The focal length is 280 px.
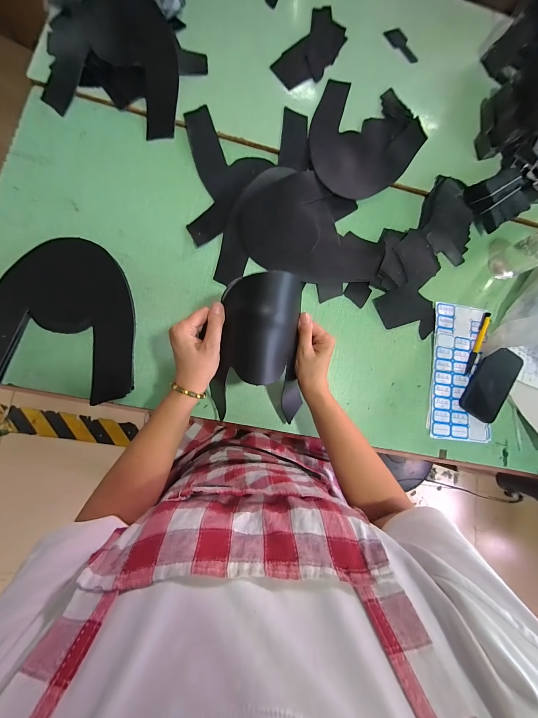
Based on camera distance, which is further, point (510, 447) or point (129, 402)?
point (510, 447)

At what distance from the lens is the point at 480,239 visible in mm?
595

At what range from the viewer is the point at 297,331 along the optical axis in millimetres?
410

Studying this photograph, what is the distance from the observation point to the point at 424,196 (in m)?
0.59

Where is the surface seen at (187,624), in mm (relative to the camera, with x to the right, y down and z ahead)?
(-52, 169, 180)

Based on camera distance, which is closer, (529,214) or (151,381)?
(151,381)

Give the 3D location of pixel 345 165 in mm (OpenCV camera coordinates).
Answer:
(151, -381, 559)

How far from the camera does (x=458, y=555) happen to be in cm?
25.6

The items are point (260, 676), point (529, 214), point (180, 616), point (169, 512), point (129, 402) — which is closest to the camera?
point (260, 676)

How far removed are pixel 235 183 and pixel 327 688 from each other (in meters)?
0.64

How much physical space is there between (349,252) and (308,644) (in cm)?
54.7

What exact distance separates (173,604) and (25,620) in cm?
10.4

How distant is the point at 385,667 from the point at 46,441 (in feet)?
4.41

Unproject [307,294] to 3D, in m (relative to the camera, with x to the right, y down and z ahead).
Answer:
(0.073, -0.121, 0.532)

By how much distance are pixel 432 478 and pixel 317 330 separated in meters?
1.24

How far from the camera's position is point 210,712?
147 mm

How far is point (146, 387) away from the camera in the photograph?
0.47 metres

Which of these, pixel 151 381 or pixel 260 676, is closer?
pixel 260 676

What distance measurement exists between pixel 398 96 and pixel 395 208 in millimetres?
250

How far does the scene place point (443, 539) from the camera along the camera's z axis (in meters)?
0.28

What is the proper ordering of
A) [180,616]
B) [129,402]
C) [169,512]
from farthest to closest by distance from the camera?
[129,402]
[169,512]
[180,616]

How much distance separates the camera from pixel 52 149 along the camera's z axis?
49.4 cm

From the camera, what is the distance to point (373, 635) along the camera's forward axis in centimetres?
17.9
